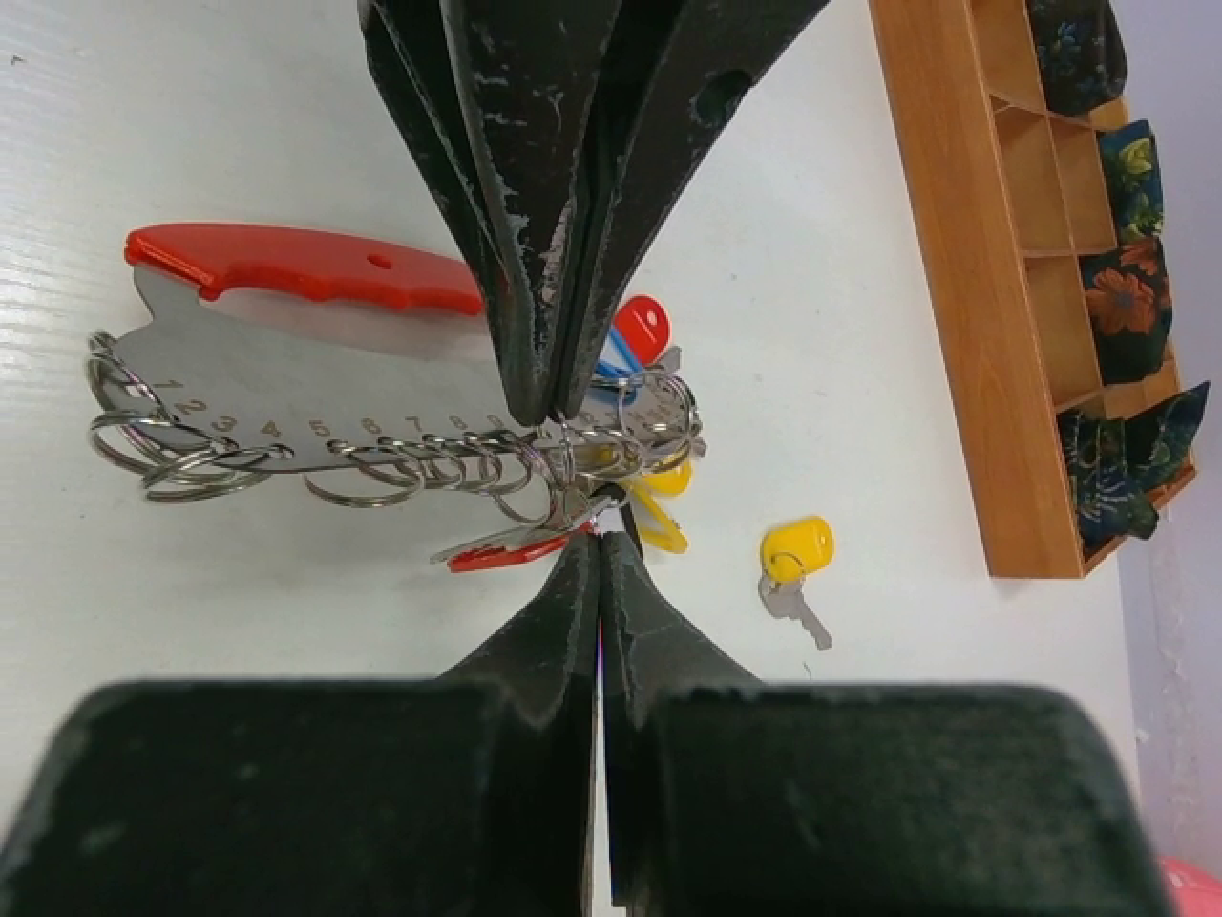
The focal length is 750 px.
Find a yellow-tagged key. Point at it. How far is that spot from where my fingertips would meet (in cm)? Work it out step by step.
Where the fingertips would meet: at (601, 545), depth ≈ 14.9 cm
Yellow-tagged key: at (799, 549), depth ≈ 30.7 cm
Ahead = object depth − fingertip depth = 30.7 − 14.9 = 15.8 cm
Right of the fingertips ≈ 7.9 cm
Down from the fingertips ≈ 1.9 cm
Straight-line distance = √(ahead² + right² + down²) = √(15.8² + 7.9² + 1.9²) = 17.8 cm
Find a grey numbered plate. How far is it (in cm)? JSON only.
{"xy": [239, 381], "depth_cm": 13.0}
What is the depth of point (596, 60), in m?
0.086
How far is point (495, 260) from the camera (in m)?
0.129
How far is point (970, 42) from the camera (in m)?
0.373
